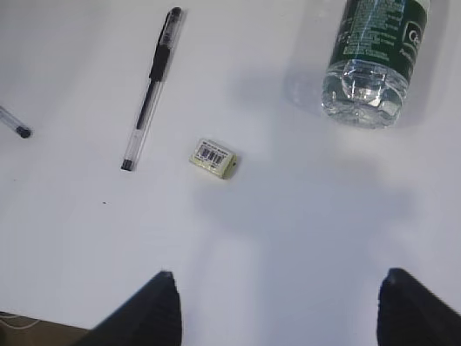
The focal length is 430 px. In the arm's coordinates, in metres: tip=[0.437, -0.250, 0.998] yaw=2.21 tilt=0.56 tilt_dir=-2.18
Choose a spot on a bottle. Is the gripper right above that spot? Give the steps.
Bottle: at (378, 43)
Where the gripper would land: (324, 252)
Offset right in the picture ≈ 0.041 m
Offset up in the picture ≈ 0.141 m
Picture right, in the arm's axes = (cos(yaw), sin(yaw)) = (cos(2.21), sin(2.21)) = (-0.597, 0.803)
Picture up, in the arm's axes = (-sin(yaw), cos(yaw)) = (-0.803, -0.597)
Move = offset right × picture right + offset up × picture up = 0.041 × (-0.597, 0.803) + 0.141 × (-0.803, -0.597) = (-0.138, -0.051) m
Target = tip + move = (0.437, -0.250) + (-0.138, -0.051) = (0.299, -0.301) m
Length of the move = √((-0.138)² + (-0.051)²) = 0.147 m
Lined up (within 0.02 m)? 0.147 ≥ 0.02, so no
